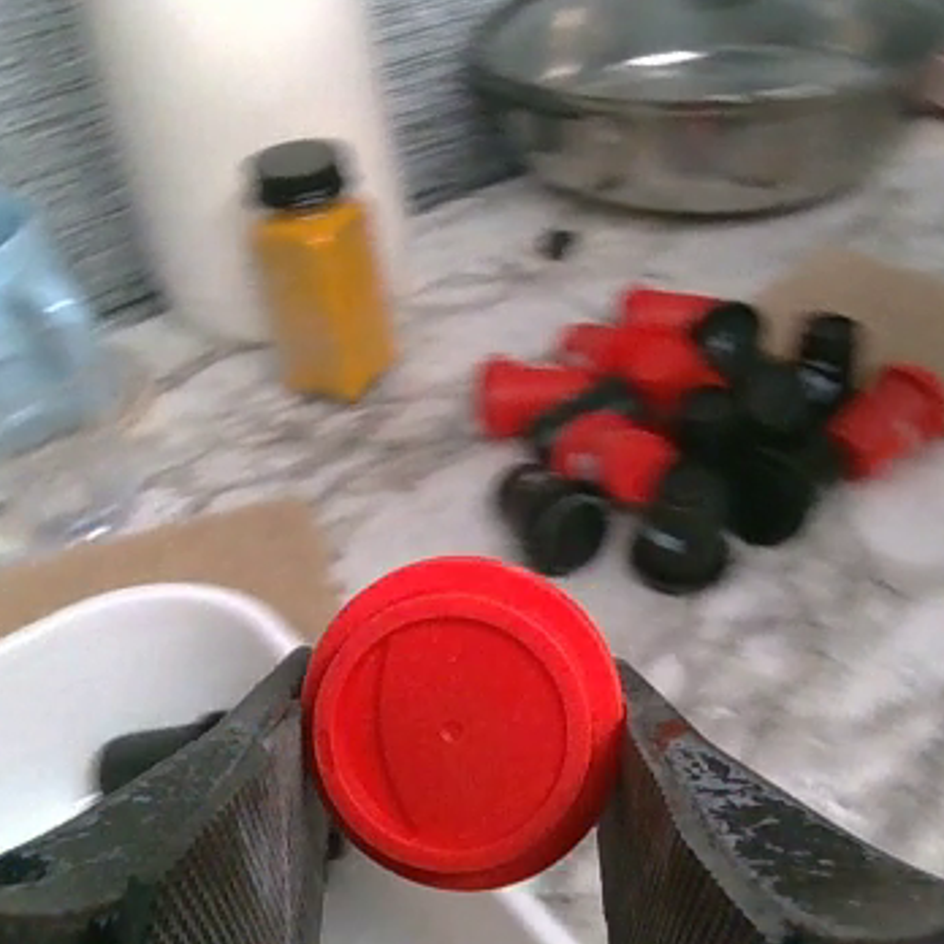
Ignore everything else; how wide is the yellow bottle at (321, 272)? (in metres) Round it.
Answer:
Approximately 0.05 m.
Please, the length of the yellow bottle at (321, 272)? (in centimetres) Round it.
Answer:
Somewhere around 11 cm.
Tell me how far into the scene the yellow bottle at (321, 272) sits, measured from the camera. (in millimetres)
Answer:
438 mm, roughly.
